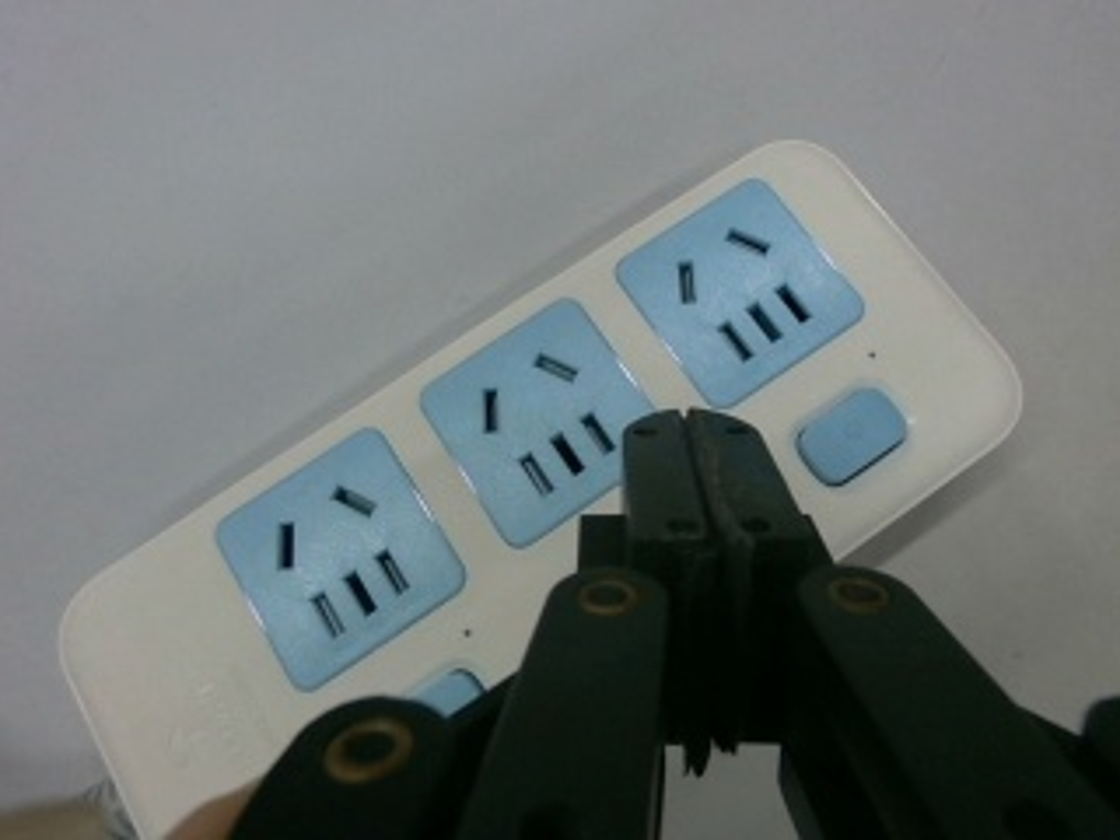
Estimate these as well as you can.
Operator: How long is the small blue button at (852, 435) please (cm)?
Robot: 1.8 centimeters
Operator: i need the depth for the power strip
1) 12.9 centimeters
2) 6.4 centimeters
3) 26.1 centimeters
Robot: 1
Operator: Distance of the power strip at (348, 586) relative to the small blue button at (852, 435)?
1) 9.0 centimeters
2) 65.7 centimeters
3) 17.4 centimeters
4) 33.8 centimeters
Robot: 1
Operator: Quick check: width of the small blue button at (852, 435)?
1) 2.6 centimeters
2) 1.2 centimeters
3) 5.7 centimeters
Robot: 2
Operator: What's the camera's distance to the small blue button at (852, 435)?
1) 20.9 centimeters
2) 8.1 centimeters
3) 5.0 centimeters
4) 13.0 centimeters
Robot: 4
